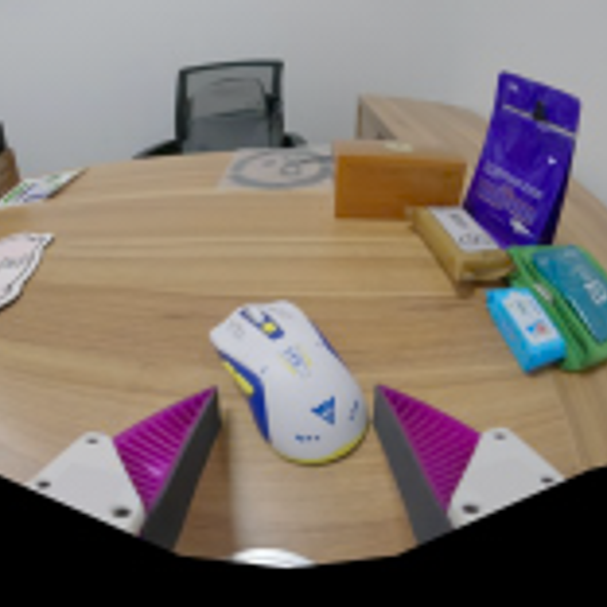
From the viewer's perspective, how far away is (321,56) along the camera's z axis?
1252mm

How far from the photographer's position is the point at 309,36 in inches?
46.70

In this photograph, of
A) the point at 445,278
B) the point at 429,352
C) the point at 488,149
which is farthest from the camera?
the point at 488,149

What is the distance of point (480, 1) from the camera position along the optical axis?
87.5 cm

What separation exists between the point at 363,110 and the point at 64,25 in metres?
1.708

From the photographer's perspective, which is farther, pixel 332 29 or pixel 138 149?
pixel 138 149

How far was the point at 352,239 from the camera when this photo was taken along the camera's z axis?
0.343m

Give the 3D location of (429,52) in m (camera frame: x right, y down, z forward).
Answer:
(0.623, -1.153, 1.196)

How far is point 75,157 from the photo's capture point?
1.530 metres

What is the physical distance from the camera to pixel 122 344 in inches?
9.25

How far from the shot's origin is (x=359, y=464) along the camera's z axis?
0.575 ft

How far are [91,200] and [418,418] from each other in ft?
1.720

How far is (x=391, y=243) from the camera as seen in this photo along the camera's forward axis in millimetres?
336

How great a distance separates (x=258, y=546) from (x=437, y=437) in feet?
0.349

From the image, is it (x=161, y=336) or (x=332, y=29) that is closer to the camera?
(x=161, y=336)

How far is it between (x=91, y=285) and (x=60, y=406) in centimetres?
13.9

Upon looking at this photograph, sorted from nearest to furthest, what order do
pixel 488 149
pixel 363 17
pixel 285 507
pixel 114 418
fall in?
pixel 285 507 → pixel 114 418 → pixel 488 149 → pixel 363 17

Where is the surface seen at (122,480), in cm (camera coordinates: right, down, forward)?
(-5.1, 5.4, 7.8)

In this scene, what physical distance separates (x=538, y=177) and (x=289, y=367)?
1.010ft

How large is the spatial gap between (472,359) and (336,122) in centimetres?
154.4

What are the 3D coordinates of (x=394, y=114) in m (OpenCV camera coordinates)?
(0.264, -0.519, 0.824)

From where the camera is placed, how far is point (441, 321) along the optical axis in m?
0.256

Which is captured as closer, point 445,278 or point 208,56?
point 445,278
